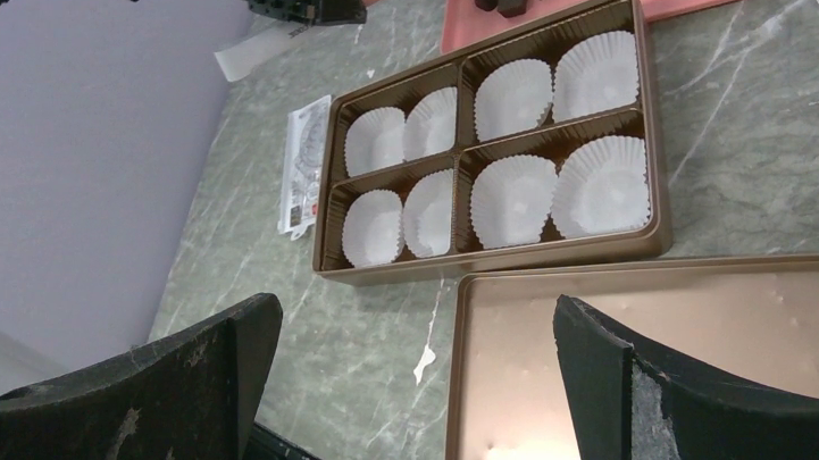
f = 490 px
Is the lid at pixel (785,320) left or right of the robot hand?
right
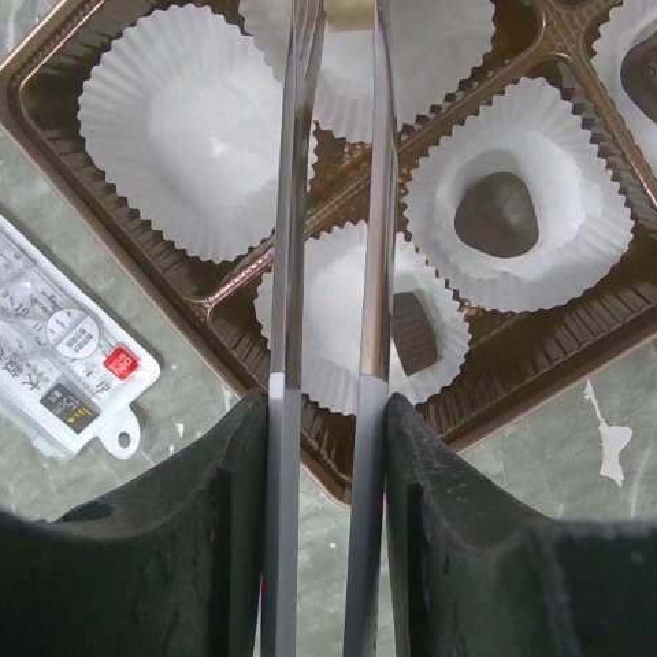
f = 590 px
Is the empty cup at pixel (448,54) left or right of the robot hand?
right
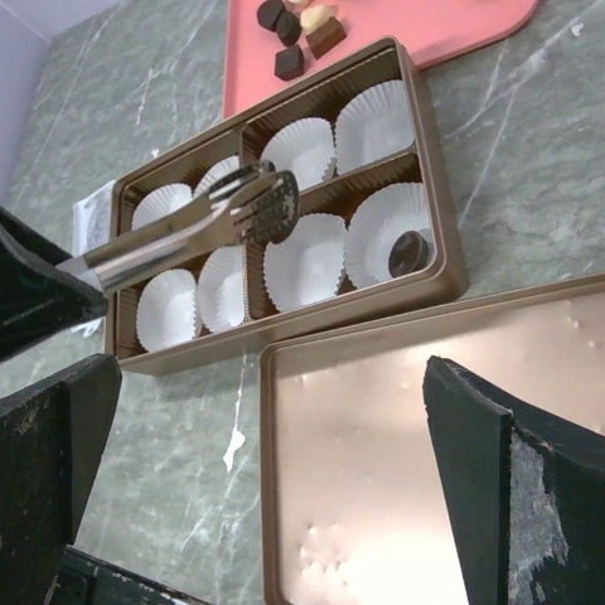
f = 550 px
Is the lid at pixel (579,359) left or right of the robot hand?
right
